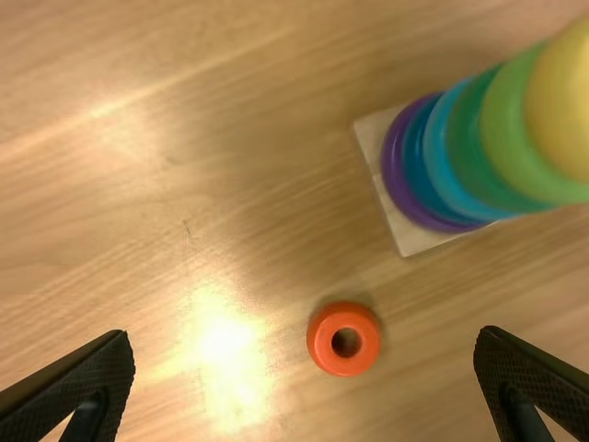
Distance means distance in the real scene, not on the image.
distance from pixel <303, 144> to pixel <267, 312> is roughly 10.7 centimeters
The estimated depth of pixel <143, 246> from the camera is 22.2 centimeters.
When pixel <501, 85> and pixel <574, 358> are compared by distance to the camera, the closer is pixel <501, 85>.
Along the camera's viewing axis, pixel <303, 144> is 22.5 centimeters out.
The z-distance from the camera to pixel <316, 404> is 22.5 centimeters.
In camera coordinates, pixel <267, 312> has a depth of 22.4 centimeters.
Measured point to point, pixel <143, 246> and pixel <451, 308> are 19.7 centimeters apart.
